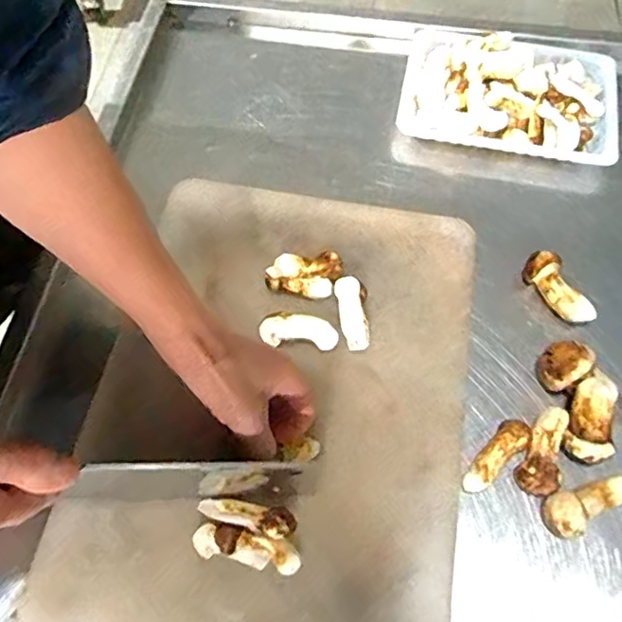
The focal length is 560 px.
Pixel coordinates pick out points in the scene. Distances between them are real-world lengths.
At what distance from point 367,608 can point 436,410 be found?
0.149m

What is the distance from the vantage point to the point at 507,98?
0.525m

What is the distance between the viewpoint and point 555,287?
481 mm

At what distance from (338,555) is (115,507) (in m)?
0.163

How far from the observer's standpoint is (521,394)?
1.518 feet

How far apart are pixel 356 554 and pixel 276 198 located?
314 mm

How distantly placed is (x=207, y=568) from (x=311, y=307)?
21.2cm

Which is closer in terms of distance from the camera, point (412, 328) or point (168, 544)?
point (168, 544)

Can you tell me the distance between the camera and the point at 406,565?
1.332 feet

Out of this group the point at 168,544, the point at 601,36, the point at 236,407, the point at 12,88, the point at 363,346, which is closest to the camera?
the point at 12,88

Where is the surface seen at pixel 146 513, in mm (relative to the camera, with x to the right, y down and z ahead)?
(-119, 146, 417)

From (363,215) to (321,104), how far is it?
0.495ft

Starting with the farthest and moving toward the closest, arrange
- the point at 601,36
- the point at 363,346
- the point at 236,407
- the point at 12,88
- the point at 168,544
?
1. the point at 601,36
2. the point at 363,346
3. the point at 168,544
4. the point at 236,407
5. the point at 12,88

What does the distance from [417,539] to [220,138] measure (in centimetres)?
41.8

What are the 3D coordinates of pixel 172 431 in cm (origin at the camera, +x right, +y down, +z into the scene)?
(-11.0, 9.5, 45.6)

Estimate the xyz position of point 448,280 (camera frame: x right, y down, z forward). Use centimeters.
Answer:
(12.1, -2.7, 49.8)

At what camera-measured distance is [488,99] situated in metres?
0.535

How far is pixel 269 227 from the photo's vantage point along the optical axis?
0.520 metres

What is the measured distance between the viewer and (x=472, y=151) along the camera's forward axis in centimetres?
57.6

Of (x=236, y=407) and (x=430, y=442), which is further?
(x=430, y=442)

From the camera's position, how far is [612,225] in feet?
1.771

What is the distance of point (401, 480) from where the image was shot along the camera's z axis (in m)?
0.431

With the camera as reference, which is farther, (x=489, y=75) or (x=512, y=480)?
(x=489, y=75)
